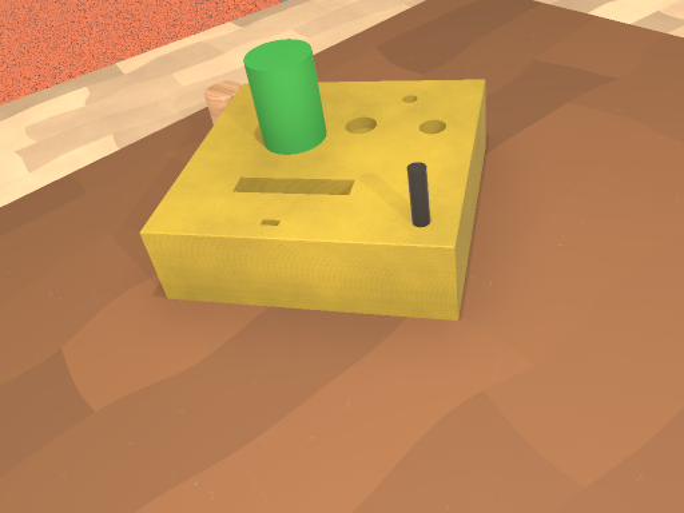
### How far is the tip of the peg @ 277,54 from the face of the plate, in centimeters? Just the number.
4.9

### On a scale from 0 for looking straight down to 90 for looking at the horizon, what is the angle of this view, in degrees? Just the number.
50

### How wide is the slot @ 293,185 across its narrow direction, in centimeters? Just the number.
1.3

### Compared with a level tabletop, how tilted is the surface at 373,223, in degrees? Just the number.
0

